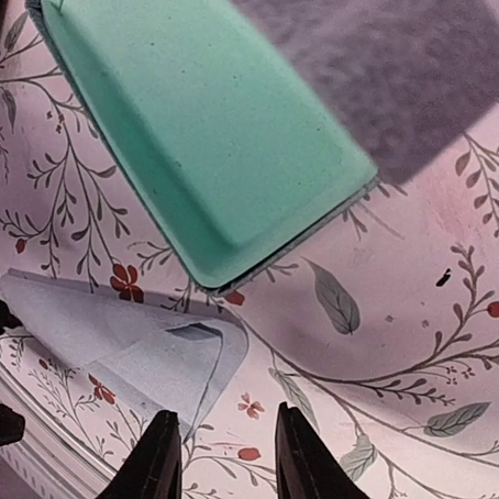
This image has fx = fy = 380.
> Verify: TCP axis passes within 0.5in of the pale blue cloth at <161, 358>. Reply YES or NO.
NO
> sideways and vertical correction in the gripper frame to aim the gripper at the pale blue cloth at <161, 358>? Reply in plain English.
Go 1.0in left and 0.9in down.
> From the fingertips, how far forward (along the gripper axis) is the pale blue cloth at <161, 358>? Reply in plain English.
1.9in forward.
